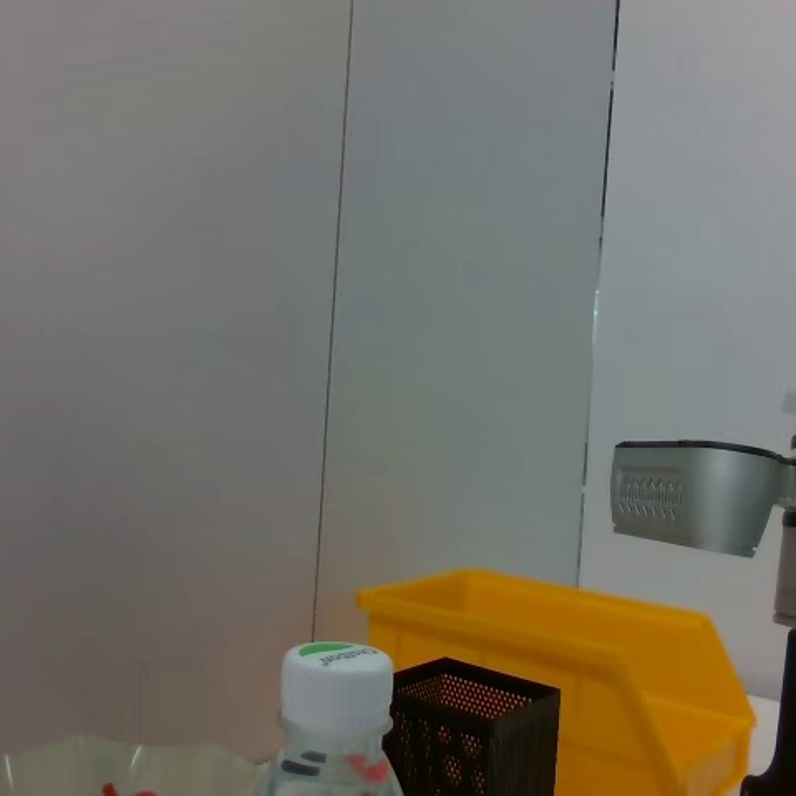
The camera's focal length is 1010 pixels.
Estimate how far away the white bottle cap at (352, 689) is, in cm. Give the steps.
True span ≈ 3.1 cm
Opposite edges: (282, 689), (392, 689)
Span in pixels = 392 - 282 = 110 px
Distance = focal length × true span / span in pixels = 1010 × 3.1 / 110 = 28.5 cm
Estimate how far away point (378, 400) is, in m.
0.75
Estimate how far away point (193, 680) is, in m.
0.62
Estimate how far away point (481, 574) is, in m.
0.75
